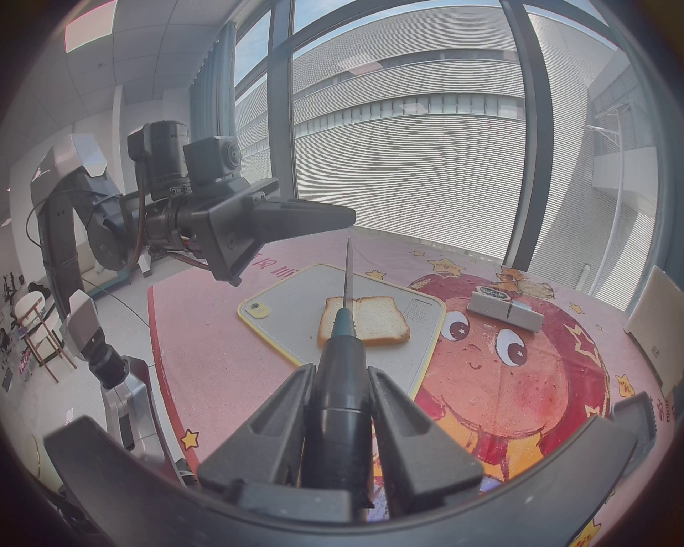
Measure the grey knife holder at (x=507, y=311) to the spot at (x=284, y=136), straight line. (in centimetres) 150.9 centimetres
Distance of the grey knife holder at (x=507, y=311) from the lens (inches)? 8.0 inches
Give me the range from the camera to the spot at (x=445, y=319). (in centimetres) 22.9 centimetres
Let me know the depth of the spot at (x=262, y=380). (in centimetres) 15.7 centimetres
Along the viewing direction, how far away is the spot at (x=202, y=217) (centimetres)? 8.6 centimetres
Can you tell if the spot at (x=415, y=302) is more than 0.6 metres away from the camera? Nope
